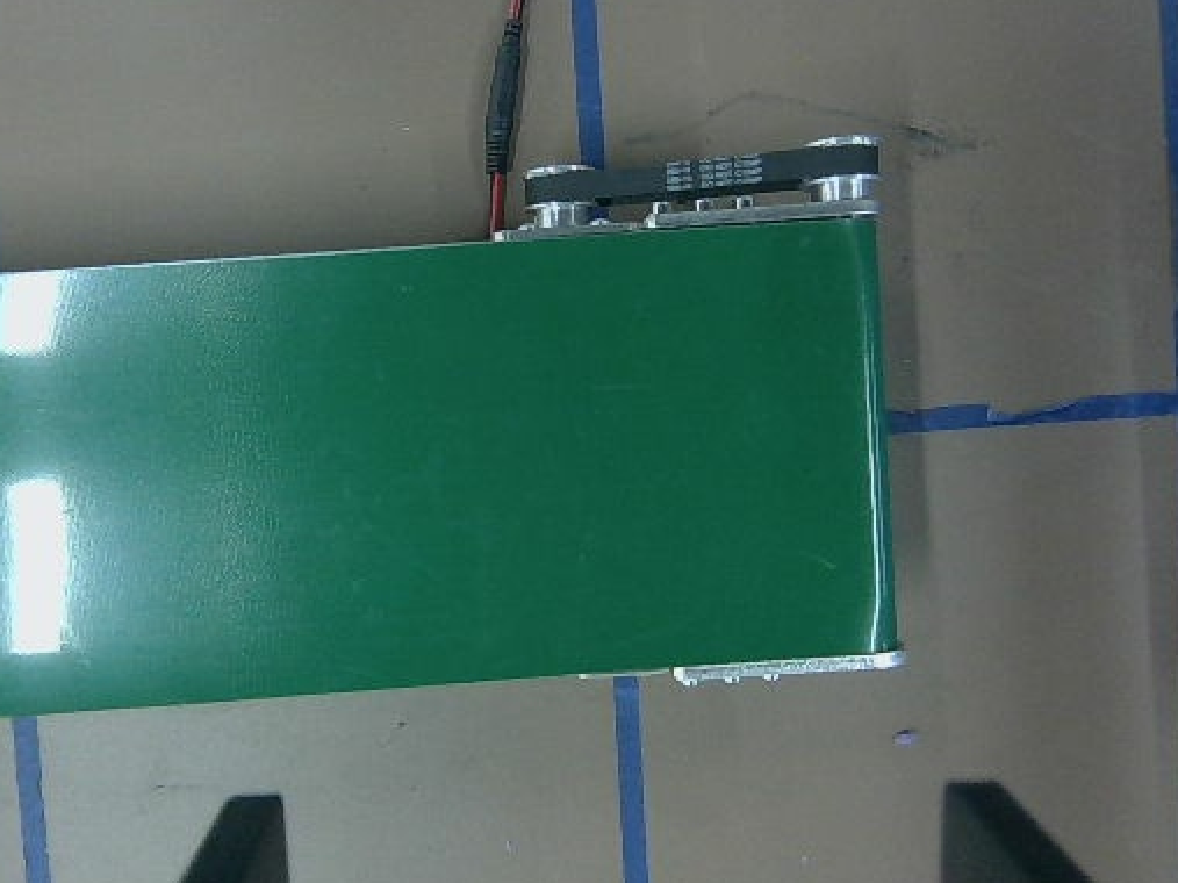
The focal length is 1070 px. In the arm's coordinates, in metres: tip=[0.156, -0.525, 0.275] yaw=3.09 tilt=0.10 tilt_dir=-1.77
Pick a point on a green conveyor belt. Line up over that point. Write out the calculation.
Green conveyor belt: pixel (338, 482)
Where the gripper would land: (554, 586)
Gap right in the image: about -0.074 m
Gap up in the image: about 0.037 m
Image right, in the arm's axes = (cos(yaw), sin(yaw)) = (cos(3.09), sin(3.09)) = (-0.999, 0.052)
Image up, in the arm's axes = (-sin(yaw), cos(yaw)) = (-0.052, -0.999)
Move = gap right * image right + gap up * image up = -0.074 * (-0.999, 0.052) + 0.037 * (-0.052, -0.999) = (0.072, -0.041) m
New position = tip + move = (0.156, -0.525) + (0.072, -0.041) = (0.228, -0.566) m
Length of the move = sqrt(0.072^2 + (-0.041)^2) = 0.083 m
Lined up to begin with (within 0.02 m)? 0.083 >= 0.02, so no
